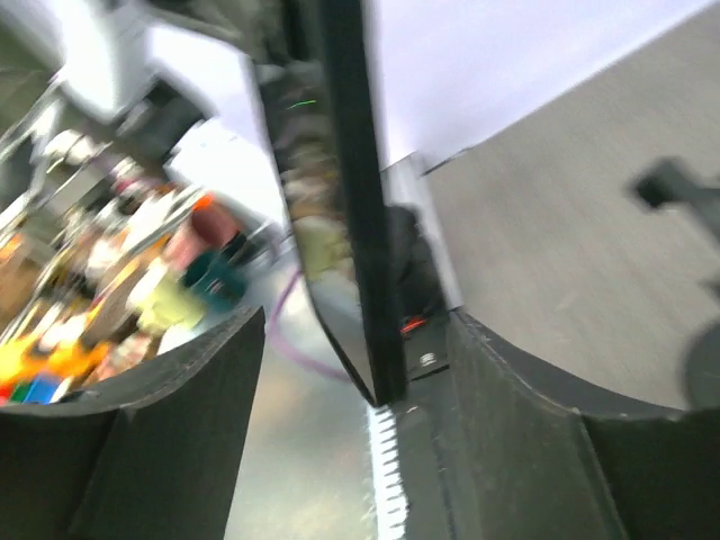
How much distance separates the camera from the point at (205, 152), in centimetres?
43.9 centimetres

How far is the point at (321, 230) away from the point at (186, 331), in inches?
30.2 inches

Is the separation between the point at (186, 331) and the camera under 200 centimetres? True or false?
true

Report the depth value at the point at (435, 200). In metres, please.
0.627 metres

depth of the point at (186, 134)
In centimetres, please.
44.7 centimetres

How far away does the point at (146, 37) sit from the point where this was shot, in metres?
0.338 metres

